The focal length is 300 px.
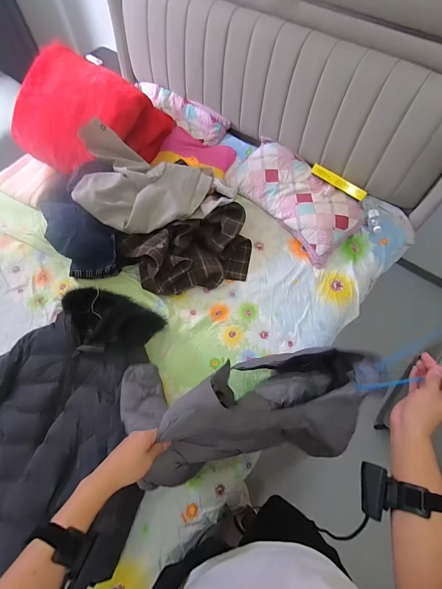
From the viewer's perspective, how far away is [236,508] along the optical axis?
1266 mm

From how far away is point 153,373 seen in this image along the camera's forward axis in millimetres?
989

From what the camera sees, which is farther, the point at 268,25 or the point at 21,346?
the point at 268,25

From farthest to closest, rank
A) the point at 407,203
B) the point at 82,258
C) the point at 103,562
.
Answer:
the point at 407,203
the point at 82,258
the point at 103,562

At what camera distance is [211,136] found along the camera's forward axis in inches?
65.11

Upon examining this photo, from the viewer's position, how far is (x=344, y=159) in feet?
4.564

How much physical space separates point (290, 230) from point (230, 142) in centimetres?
67.7

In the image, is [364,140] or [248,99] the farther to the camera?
[248,99]

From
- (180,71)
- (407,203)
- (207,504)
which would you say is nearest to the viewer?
(207,504)

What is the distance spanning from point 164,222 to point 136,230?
123 millimetres

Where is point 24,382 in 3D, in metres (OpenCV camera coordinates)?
(-0.676, 0.302, 1.020)

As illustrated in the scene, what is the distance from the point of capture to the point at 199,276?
1.207 m

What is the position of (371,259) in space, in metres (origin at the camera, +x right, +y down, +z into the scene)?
(0.681, -0.160, 1.336)

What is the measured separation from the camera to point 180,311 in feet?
3.913

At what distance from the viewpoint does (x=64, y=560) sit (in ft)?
1.219

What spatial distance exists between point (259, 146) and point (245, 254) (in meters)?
0.685

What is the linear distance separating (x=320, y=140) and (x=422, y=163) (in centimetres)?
44.0

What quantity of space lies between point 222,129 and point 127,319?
120.0 centimetres

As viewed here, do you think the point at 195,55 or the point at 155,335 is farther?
the point at 195,55

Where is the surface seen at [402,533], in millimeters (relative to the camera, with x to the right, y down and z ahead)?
(251, 330, 409)

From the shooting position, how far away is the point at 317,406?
599 millimetres

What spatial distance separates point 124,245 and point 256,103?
3.125ft

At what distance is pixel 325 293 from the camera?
1242 mm
